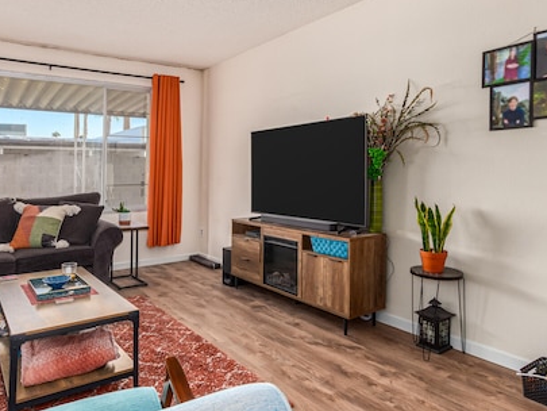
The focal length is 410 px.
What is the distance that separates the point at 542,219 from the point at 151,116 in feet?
13.3

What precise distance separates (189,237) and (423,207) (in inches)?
133

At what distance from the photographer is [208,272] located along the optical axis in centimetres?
488

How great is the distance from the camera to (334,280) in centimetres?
322

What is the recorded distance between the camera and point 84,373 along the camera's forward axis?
2144mm

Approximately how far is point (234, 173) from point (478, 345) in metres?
3.02

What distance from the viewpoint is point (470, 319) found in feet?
9.65

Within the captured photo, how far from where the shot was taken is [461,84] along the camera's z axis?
2.88 meters

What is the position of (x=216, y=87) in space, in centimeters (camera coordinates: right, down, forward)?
(-75, -155, 525)

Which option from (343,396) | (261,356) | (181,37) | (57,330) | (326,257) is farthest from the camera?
(181,37)

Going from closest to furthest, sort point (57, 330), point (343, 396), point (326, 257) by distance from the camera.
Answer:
point (57, 330)
point (343, 396)
point (326, 257)

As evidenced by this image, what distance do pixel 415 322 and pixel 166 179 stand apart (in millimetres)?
3225

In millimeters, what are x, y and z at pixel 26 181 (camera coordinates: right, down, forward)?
(-2765, -262, 4320)

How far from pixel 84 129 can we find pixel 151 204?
1.22 metres

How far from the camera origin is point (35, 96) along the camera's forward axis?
14.2 feet

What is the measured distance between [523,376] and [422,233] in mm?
969

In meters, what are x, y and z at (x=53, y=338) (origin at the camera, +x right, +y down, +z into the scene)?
(-1.20, 0.72, 2.18)

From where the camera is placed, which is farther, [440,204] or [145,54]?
[145,54]

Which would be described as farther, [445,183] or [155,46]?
[155,46]

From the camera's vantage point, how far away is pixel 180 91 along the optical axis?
525 centimetres

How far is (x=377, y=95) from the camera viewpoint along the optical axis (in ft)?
11.1

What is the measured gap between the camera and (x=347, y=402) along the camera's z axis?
2280 millimetres

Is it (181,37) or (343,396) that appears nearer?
(343,396)
